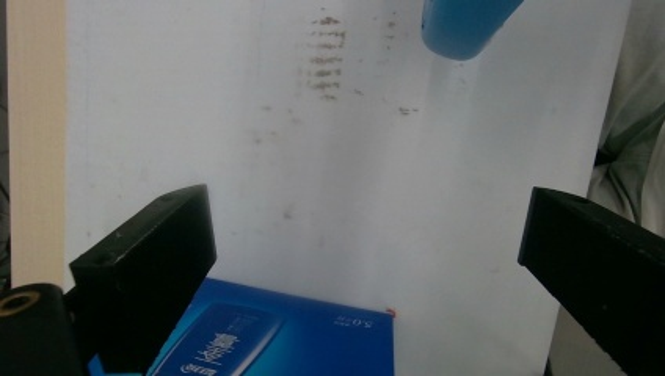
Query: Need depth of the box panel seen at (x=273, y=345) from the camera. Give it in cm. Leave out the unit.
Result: 24.9
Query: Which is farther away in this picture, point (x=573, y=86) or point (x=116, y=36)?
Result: point (x=116, y=36)
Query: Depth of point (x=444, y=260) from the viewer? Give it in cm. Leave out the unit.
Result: 30.9
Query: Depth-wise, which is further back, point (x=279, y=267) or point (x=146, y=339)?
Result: point (x=279, y=267)
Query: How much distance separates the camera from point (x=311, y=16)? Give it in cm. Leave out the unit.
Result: 30.0
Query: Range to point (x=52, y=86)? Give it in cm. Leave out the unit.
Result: 36.9
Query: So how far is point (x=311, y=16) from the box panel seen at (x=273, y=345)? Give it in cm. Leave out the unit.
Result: 27.3
